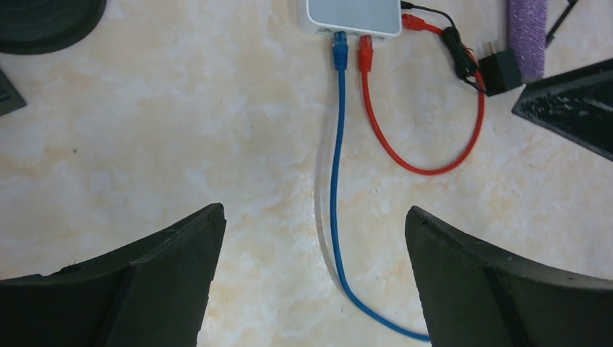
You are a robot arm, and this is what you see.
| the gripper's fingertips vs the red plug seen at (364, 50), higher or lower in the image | Lower |
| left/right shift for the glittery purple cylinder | Right 269 mm |
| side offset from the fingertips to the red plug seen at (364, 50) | Right 51 mm |
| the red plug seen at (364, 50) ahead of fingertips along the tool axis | 207 mm |
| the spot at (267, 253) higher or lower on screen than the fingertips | Lower |
